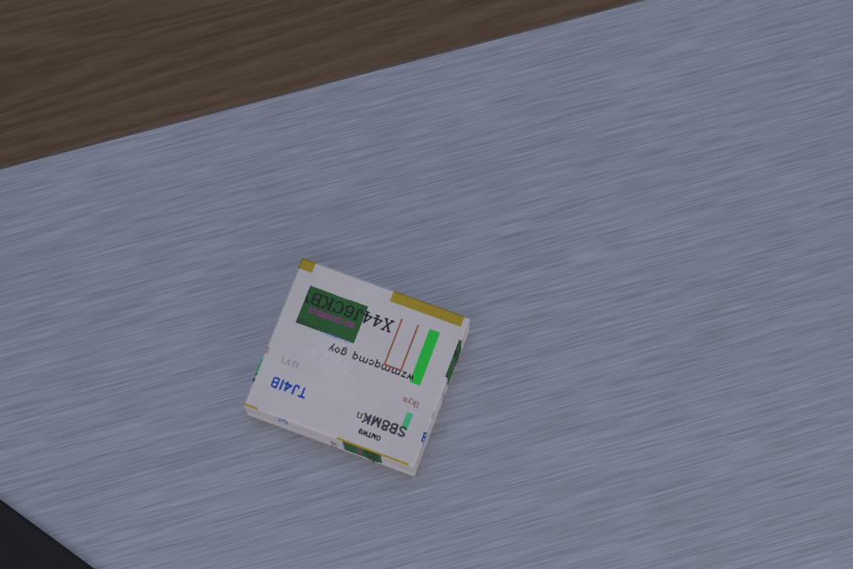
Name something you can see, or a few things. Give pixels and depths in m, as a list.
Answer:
- box (357, 366): 0.993 m

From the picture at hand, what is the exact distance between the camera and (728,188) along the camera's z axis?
3.421 feet

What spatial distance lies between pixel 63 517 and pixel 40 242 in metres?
0.14

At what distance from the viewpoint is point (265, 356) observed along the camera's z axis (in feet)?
3.26

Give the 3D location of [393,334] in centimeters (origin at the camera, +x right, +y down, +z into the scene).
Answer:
(-1.6, 2.4, 99.6)

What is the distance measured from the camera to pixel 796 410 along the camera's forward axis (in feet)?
3.33

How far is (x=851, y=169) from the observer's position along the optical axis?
1045mm

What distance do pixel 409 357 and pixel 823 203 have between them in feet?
0.72

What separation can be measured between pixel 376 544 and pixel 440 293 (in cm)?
12.5

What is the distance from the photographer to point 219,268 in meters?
1.03

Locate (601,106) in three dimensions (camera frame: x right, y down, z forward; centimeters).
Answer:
(8.7, -8.8, 105.3)

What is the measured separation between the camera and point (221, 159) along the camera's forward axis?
3.437 ft

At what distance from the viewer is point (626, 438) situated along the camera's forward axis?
39.85 inches

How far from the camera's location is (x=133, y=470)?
100.9 centimetres

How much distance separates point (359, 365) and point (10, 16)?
87.8 cm
